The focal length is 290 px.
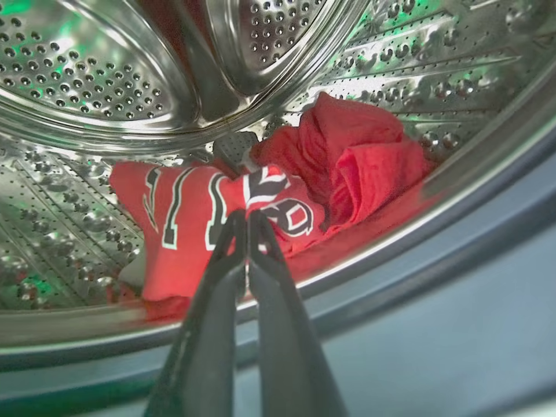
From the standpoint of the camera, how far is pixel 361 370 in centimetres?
15.3

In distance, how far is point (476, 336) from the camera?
0.139 meters

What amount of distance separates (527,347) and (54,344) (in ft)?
0.696

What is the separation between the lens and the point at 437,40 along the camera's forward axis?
25.1 centimetres

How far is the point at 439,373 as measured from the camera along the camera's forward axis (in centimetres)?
14.1

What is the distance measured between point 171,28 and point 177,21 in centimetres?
1.1

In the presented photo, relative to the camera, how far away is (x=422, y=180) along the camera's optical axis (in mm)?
193

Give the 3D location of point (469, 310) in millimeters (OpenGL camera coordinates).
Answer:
(92, -49, -145)

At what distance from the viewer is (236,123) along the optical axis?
40.7cm

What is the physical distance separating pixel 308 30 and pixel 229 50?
4.14 inches

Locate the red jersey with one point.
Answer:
(185, 226)

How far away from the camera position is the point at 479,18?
0.721 ft

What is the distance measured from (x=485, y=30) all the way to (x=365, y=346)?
242 millimetres

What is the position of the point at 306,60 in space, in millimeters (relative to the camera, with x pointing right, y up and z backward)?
(37, 198, -382)

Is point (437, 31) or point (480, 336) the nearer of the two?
point (480, 336)

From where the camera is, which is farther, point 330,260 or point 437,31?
point 437,31

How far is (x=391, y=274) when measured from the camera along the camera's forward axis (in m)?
0.173

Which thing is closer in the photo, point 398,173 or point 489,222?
point 489,222
